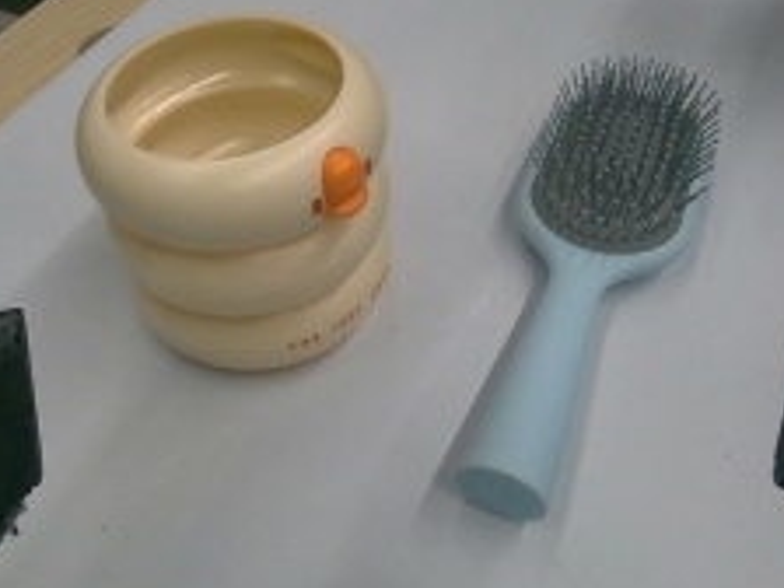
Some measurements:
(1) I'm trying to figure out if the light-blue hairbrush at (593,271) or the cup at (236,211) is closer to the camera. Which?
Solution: the cup
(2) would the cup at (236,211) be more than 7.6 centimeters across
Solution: yes
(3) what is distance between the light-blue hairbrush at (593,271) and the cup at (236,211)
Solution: 14.3 centimeters
